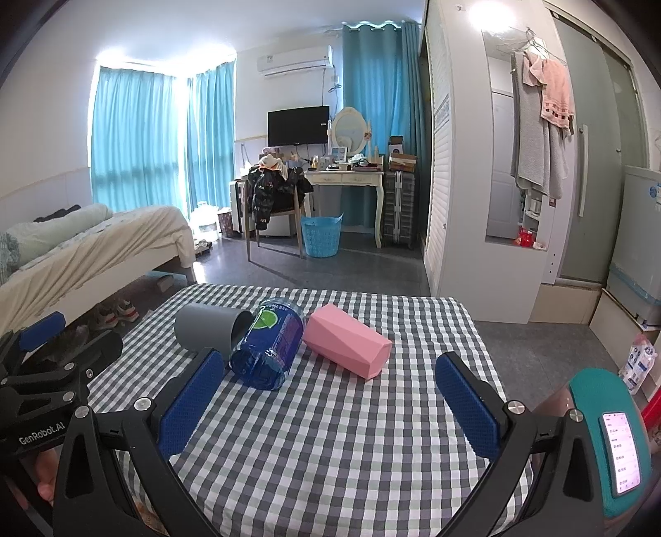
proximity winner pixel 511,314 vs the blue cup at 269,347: the blue cup at 269,347
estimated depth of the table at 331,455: 20 cm
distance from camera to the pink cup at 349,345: 28 cm
